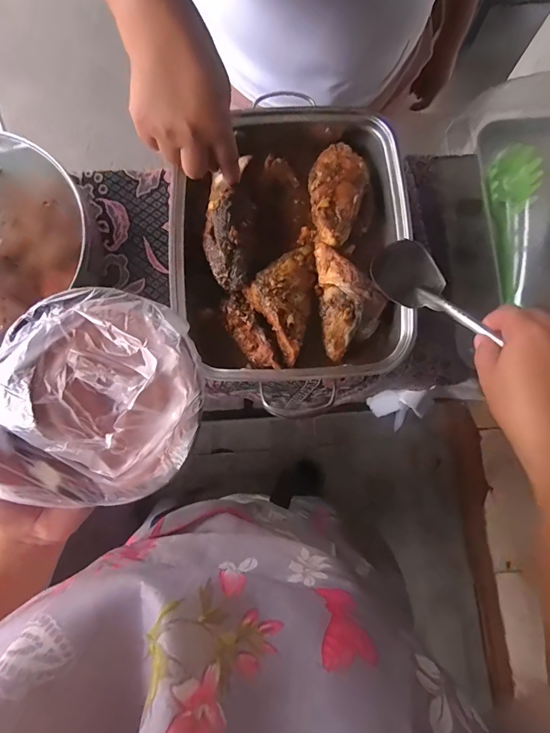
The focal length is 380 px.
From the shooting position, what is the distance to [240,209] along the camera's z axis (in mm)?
471

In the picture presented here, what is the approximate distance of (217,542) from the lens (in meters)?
0.255

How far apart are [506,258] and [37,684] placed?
1.736 ft

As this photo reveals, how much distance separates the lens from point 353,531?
1.335 meters

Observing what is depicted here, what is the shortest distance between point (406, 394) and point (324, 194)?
363 millimetres

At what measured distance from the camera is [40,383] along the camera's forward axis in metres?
0.214

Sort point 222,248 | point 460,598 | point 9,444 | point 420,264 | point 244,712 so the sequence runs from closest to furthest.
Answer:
point 244,712, point 9,444, point 420,264, point 222,248, point 460,598

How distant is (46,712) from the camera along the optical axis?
0.126 metres

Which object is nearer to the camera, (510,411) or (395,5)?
(510,411)

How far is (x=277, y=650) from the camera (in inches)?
5.94

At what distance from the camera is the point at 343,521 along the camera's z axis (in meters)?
1.344

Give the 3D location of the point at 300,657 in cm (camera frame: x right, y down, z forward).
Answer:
(1.0, 11.4, 15.0)

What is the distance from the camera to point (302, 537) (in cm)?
31.0

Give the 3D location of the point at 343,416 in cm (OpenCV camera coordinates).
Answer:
(24.4, 17.8, 137.0)

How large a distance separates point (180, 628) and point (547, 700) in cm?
24.4

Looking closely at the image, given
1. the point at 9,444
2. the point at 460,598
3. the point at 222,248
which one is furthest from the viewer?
the point at 460,598

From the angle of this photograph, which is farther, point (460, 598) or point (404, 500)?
point (404, 500)

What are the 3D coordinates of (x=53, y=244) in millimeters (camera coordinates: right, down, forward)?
(-267, -146, 461)

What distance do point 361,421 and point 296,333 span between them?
39.11 inches

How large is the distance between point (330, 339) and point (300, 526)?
225 mm

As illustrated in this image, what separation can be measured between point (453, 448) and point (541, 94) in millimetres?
1005

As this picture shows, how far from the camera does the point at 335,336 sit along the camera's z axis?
46.2 centimetres

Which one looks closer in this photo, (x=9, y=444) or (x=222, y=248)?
(x=9, y=444)
